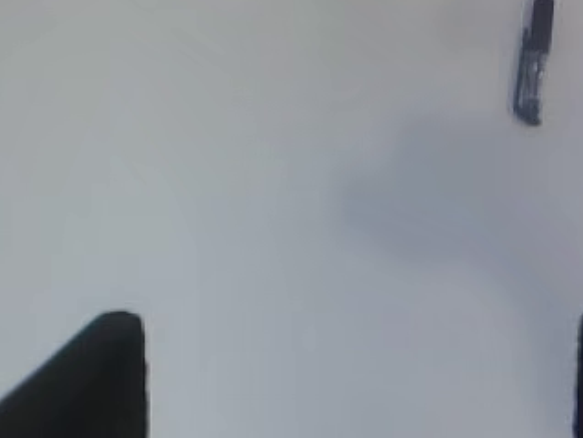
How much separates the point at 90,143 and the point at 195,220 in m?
0.058

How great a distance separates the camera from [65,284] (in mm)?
379

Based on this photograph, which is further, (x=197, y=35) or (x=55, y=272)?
(x=197, y=35)

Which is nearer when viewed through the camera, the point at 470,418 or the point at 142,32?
the point at 470,418

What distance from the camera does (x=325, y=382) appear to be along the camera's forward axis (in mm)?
373

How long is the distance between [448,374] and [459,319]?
23 mm

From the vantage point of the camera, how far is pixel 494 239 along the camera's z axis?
0.395 meters

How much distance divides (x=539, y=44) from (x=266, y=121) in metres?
0.135

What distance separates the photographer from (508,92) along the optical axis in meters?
0.417

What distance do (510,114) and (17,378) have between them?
0.240 metres

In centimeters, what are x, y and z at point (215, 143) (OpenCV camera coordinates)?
(-3.4, -3.3, 40.1)

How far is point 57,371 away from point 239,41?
329 mm

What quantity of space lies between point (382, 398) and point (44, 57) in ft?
0.690

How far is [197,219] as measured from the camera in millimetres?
390

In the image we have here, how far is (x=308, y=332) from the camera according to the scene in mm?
378

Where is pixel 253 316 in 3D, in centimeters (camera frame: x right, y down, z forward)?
(-1.5, 4.0, 37.9)

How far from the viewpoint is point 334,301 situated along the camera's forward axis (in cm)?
38.3

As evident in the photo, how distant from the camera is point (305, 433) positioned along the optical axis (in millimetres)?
366

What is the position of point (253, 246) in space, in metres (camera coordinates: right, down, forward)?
(-0.016, 0.012, 0.388)

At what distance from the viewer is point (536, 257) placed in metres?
0.394

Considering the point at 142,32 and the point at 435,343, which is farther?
the point at 142,32
